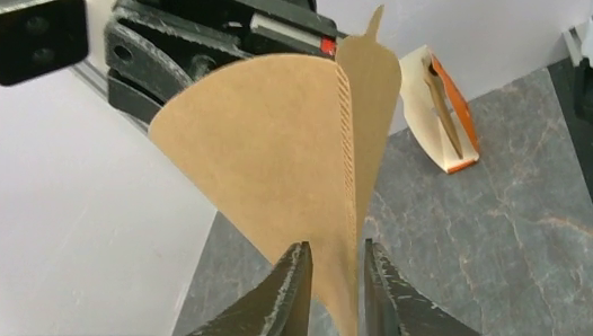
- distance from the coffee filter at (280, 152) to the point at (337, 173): 0.020 meters.
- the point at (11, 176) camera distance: 0.772 meters.
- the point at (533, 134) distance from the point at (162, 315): 0.680 meters.
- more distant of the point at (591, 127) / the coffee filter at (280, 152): The point at (591, 127).
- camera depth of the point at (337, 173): 0.144 meters.
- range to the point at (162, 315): 0.876 meters.
